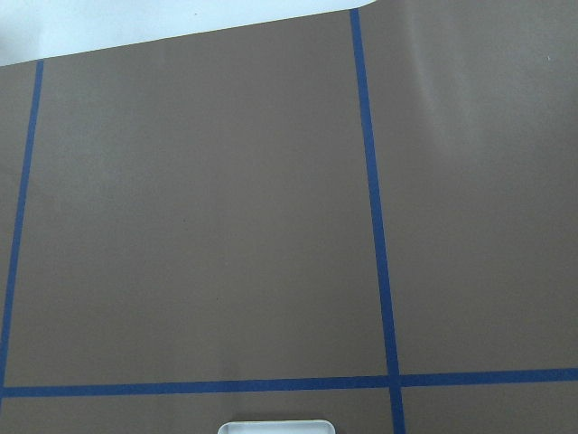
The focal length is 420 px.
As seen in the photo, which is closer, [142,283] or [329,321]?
[329,321]

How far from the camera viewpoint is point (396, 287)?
0.393 meters

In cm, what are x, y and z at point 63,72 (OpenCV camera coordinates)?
(-28.5, -18.5, 52.9)

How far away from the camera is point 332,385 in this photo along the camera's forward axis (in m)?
0.380

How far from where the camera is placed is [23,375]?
0.433 meters

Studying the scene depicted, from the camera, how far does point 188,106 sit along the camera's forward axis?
19.09 inches

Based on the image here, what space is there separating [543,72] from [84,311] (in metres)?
0.532

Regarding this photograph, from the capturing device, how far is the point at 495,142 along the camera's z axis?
41.3cm

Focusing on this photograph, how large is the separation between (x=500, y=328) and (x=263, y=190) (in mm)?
259

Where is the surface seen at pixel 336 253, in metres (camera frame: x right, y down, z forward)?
(0.046, 0.033, 0.411)

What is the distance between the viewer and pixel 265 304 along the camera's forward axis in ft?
1.345

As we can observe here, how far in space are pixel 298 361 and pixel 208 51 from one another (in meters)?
0.365

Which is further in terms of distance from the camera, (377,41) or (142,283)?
(377,41)

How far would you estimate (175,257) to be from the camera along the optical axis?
439mm

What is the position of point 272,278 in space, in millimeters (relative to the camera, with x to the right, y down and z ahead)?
(-17, 59, 415)

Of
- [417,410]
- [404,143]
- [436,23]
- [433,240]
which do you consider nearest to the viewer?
[417,410]

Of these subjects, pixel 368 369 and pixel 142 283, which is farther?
pixel 142 283

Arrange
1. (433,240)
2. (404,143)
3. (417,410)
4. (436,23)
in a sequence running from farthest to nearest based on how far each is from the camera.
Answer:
1. (436,23)
2. (404,143)
3. (433,240)
4. (417,410)

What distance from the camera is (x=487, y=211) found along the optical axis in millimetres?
398

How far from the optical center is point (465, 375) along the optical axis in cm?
36.4

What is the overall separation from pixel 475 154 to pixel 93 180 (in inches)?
16.25

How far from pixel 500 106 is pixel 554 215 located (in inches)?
4.74

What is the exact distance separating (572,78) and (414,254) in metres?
0.240
